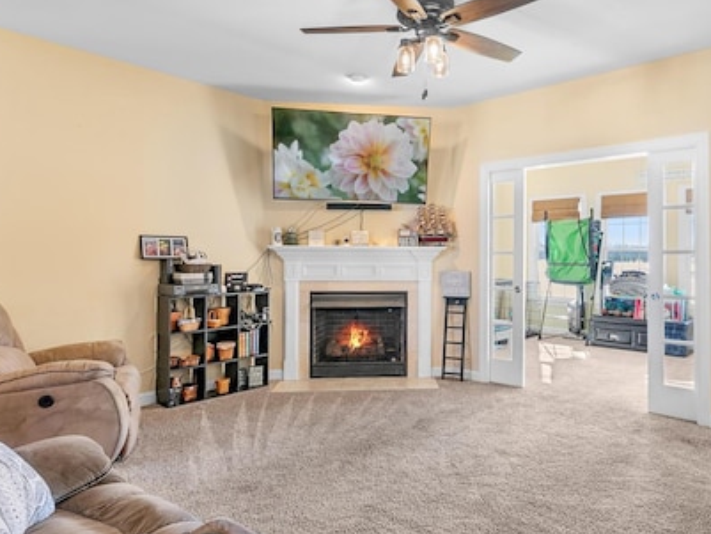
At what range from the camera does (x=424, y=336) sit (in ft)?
17.0

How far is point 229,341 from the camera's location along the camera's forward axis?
4890 millimetres

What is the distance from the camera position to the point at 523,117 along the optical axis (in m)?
4.58

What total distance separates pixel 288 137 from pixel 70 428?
9.79ft

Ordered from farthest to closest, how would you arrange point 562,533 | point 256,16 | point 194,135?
1. point 194,135
2. point 256,16
3. point 562,533

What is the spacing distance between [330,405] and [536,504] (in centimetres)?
213

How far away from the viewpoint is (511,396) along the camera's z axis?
445cm

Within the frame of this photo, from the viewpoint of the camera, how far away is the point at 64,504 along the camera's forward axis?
5.99 ft

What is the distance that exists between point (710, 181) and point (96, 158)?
464cm

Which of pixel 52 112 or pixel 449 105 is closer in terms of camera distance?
pixel 52 112

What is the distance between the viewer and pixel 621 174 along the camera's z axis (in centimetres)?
720

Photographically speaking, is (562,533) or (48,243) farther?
(48,243)

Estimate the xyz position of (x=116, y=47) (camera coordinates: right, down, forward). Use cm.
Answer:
(-171, -162, 401)

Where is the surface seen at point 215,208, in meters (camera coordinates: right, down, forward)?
(-1.25, -0.55, 4.94)

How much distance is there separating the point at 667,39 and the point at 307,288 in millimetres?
3728

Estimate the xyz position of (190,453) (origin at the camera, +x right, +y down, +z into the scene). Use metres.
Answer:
(-1.01, 1.17, 3.44)

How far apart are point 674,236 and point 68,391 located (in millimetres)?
4157

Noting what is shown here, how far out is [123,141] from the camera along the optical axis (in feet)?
14.3

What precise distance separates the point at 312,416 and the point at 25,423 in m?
1.82

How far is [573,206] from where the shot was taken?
7.69m

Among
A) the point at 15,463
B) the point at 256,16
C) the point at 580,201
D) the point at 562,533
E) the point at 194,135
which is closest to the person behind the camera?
the point at 15,463

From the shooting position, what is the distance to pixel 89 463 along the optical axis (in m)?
1.92

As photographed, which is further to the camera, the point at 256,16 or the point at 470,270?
the point at 470,270
